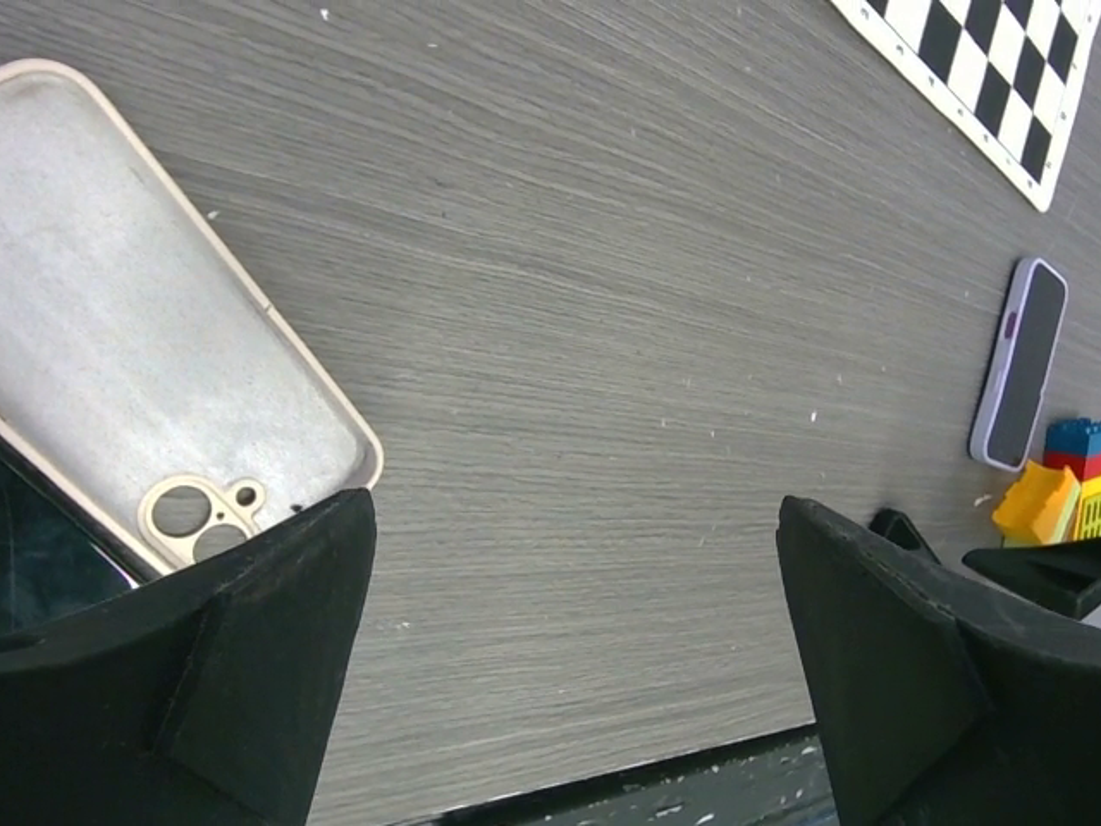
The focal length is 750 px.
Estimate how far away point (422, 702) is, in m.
0.294
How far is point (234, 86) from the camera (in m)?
0.220
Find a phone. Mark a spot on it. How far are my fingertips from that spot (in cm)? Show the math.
Where the fingertips would meet: at (570, 507), depth ~ 14.9 cm
Phone: at (1008, 408), depth ~ 53.8 cm
Ahead = object depth - fingertip depth = 53.8 - 14.9 = 38.9 cm
Right of the fingertips ~ 31.1 cm
Down from the fingertips ~ -2.3 cm
Total distance = sqrt(ahead**2 + right**2 + down**2) = sqrt(38.9**2 + 31.1**2 + (-2.3)**2) = 49.9 cm
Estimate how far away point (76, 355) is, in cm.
20.4
